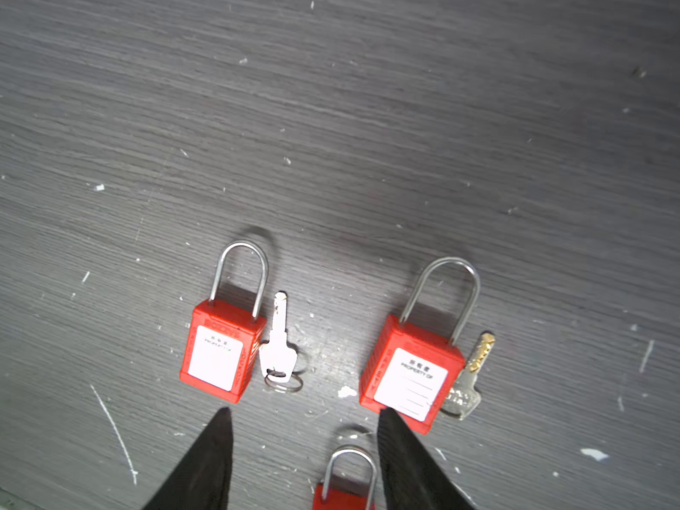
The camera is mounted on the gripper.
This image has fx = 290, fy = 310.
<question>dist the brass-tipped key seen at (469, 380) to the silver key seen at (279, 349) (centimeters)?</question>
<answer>Around 10.9 centimeters, point to point.</answer>
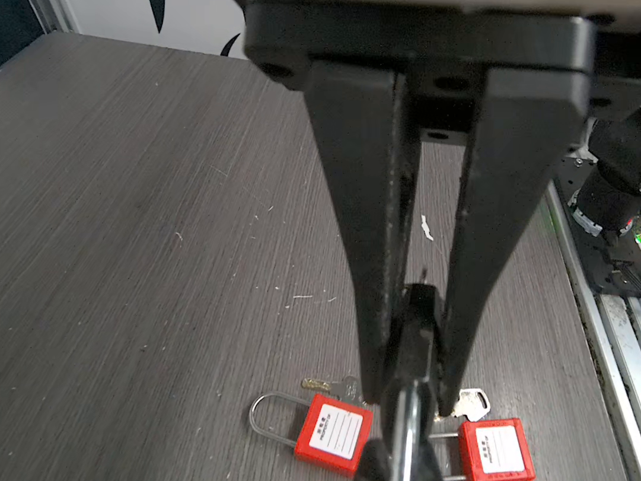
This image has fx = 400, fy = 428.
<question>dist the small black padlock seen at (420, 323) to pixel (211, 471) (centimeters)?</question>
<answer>Around 25.3 centimeters, point to point.</answer>
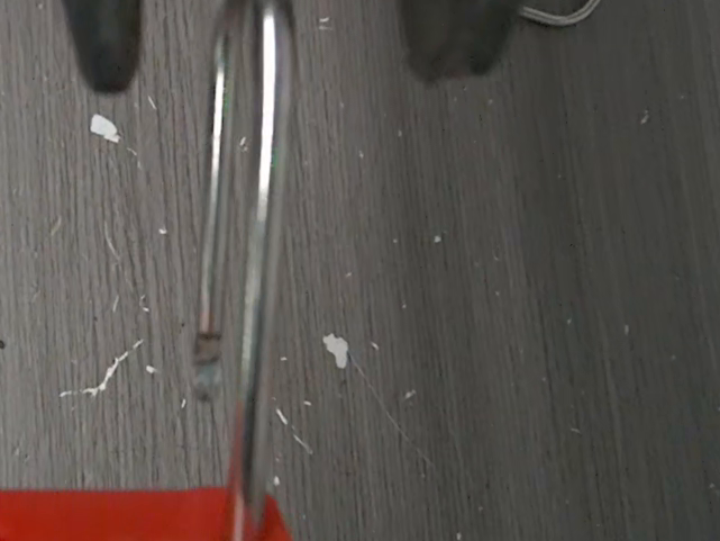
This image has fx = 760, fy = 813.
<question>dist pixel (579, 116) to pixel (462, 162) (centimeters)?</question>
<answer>Around 4.4 centimeters, point to point.</answer>
